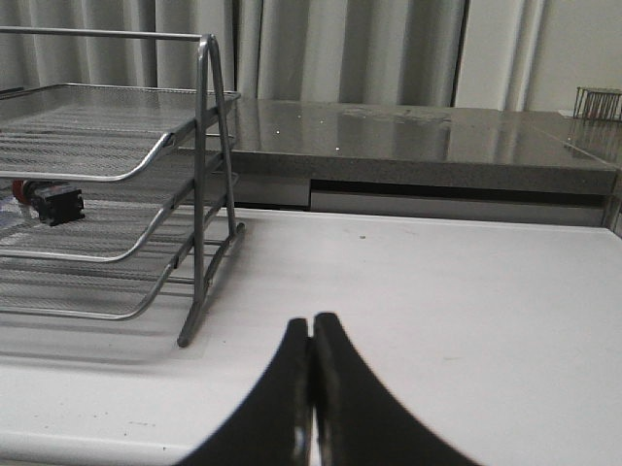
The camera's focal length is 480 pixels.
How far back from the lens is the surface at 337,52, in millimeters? About 1232 mm.
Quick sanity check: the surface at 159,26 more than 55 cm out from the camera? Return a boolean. True
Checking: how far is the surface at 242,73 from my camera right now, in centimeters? About 128 cm.
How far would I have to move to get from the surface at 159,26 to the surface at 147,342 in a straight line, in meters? About 1.04 m.
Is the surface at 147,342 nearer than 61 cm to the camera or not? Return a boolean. True
